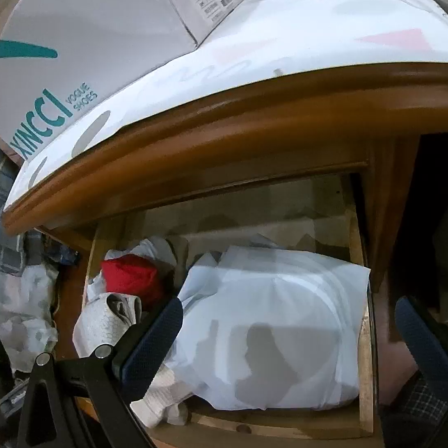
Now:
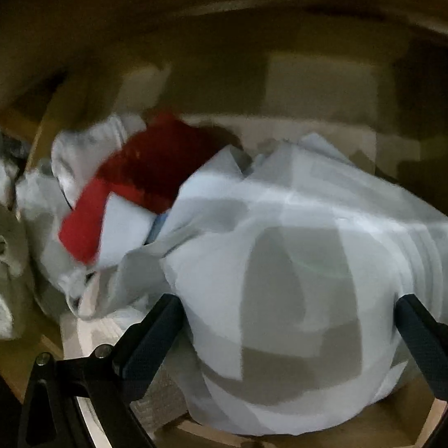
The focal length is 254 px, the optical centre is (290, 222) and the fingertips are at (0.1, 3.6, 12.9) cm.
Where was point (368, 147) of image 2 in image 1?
[309, 230]
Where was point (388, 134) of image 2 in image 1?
[322, 218]
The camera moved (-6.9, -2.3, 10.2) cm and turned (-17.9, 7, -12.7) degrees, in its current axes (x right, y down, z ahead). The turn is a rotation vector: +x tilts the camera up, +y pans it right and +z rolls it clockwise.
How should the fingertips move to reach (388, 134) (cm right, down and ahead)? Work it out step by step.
Same point in image 1: (322, 218)
Lens distortion: too large to triangulate
Depth by eye: about 18.5 cm
Right of the camera: about 7.9 cm
Down from the camera: about -7.1 cm
Offset = (right, down, depth) - fingertips = (7.9, -7.1, 18.5) - (0.1, 3.6, 12.9) = (7.8, -10.7, 5.6) cm
If I closed now, would that point be between the fingertips? no
